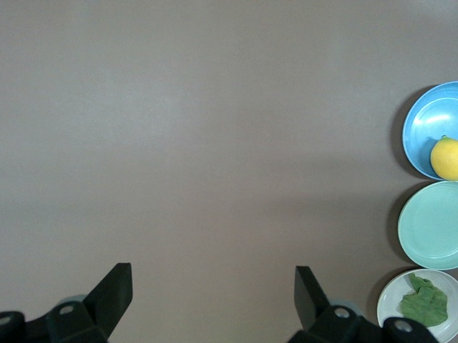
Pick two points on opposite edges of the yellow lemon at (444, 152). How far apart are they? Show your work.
True size ≈ 8.6 cm
Edges: (444, 136), (444, 179)
Size in the image = 179 - 136 = 43 px
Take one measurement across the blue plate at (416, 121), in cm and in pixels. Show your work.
True size ≈ 17.7 cm
Edges: (430, 89), (430, 177)
Size in the image = 177 - 89 = 88 px
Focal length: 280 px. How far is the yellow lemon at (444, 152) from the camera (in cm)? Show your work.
Distance from the camera = focal length * true size / size in the image = 280 * 8.6 / 43 = 56.0 cm
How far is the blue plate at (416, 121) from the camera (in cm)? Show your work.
Distance from the camera = focal length * true size / size in the image = 280 * 17.7 / 88 = 56.3 cm
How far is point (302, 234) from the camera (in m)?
0.614
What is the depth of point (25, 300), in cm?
64.2
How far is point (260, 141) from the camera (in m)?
0.584
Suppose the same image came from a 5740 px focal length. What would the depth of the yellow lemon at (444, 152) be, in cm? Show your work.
Distance from the camera = focal length * true size / size in the image = 5740 * 8.6 / 43 = 1148.0 cm
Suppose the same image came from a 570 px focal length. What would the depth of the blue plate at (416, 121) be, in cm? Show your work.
Distance from the camera = focal length * true size / size in the image = 570 * 17.7 / 88 = 114.6 cm
